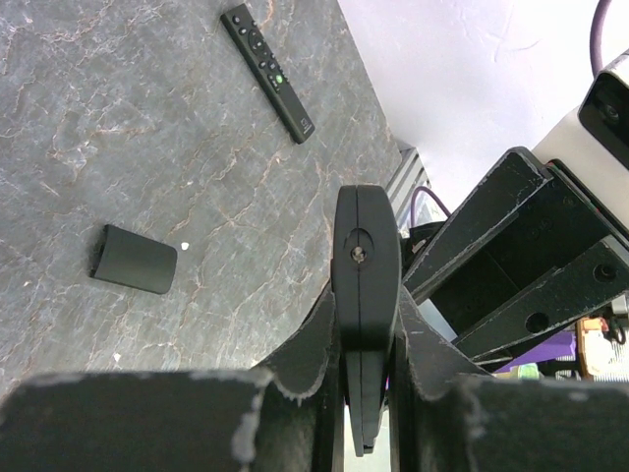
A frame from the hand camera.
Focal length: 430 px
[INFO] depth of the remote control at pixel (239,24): 42.9 cm
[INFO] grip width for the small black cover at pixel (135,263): 3.7 cm
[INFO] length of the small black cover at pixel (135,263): 5.6 cm
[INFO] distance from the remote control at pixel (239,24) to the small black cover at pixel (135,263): 26.9 cm
